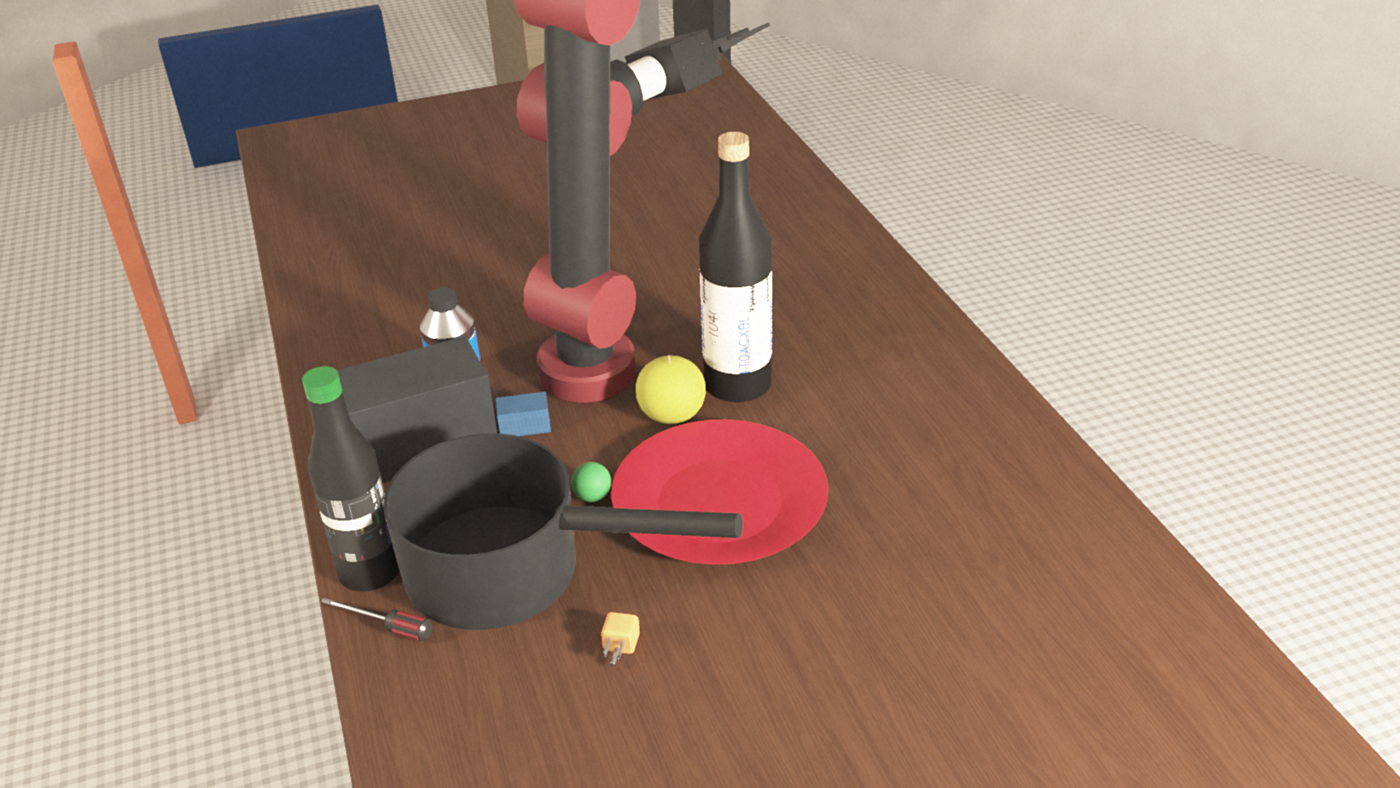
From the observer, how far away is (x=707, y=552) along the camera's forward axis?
1261 mm

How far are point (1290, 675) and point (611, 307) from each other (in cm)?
74.5

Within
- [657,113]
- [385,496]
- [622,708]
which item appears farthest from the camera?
[657,113]

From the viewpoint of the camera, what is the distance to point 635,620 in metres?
1.179

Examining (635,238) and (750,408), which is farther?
(635,238)

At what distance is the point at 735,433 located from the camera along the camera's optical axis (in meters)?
1.397

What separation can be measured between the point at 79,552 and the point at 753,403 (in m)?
1.599

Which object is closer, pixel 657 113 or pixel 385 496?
pixel 385 496

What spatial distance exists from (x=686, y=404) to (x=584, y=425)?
12.1cm

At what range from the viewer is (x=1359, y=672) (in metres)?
2.149

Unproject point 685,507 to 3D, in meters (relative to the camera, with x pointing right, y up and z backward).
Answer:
(-0.014, -0.113, -1.325)

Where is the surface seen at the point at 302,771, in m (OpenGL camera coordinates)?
(-0.617, -0.586, -2.059)

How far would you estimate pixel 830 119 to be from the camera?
3793mm

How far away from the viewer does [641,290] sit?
165.0 cm

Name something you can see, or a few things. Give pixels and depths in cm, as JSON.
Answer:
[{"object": "ball", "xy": [590, 481], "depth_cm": 131.6}]

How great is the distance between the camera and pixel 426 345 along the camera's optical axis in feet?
4.757

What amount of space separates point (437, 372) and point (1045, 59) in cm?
288.0

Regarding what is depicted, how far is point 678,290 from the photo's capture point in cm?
164.7
